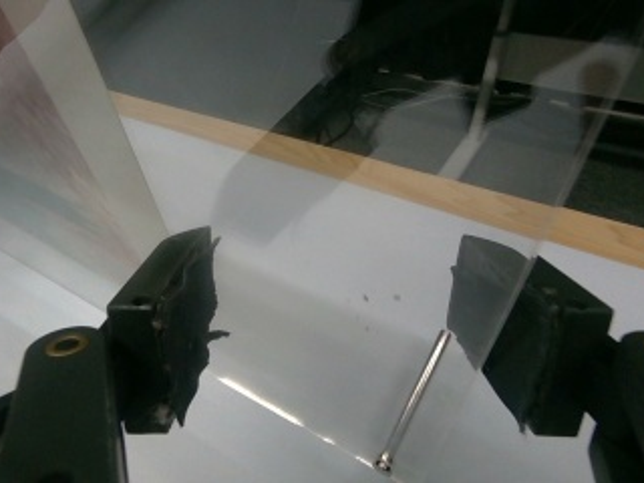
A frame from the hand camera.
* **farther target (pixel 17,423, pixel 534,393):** Pixel 534,393
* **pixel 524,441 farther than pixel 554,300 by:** 0.123 metres
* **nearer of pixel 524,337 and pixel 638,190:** Pixel 524,337
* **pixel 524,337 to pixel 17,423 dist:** 0.077 metres
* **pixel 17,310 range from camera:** 0.238 metres
